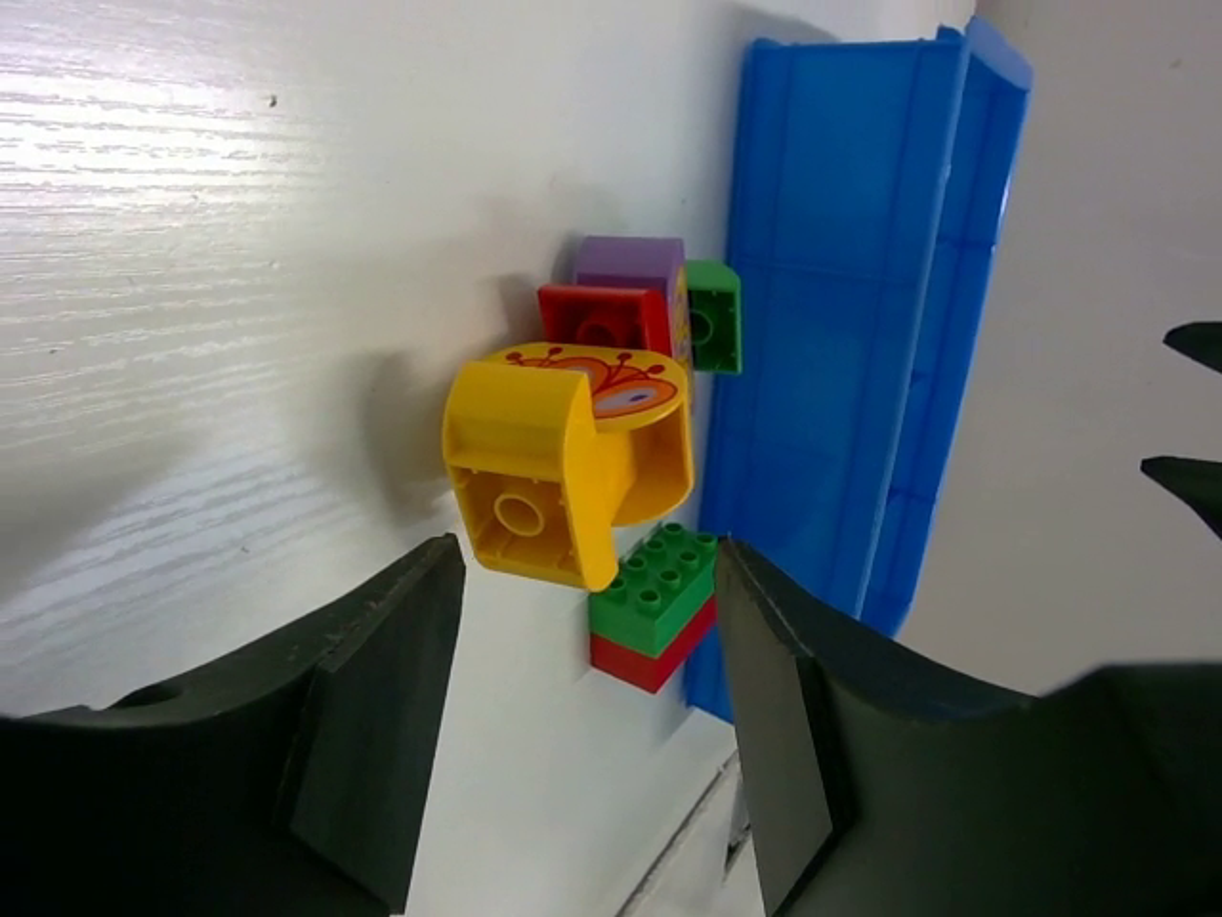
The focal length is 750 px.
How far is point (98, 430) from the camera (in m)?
0.130
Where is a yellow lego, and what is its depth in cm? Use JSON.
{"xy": [569, 453], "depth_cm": 16.6}
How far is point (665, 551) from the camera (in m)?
0.324
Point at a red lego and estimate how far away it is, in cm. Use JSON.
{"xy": [596, 316], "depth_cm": 21.0}
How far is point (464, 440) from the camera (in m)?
0.174
